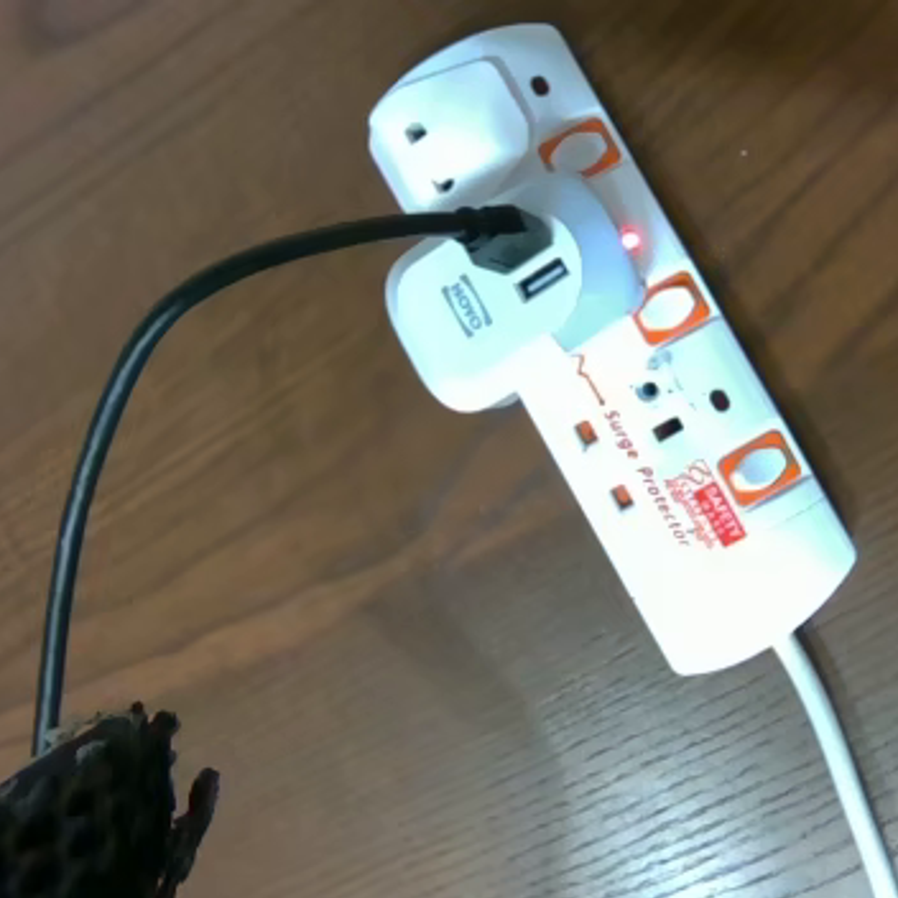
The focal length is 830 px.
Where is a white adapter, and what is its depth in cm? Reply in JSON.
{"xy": [588, 332], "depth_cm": 22.2}
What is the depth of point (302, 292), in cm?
30.1
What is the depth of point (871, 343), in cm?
25.6
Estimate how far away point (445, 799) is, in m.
0.302
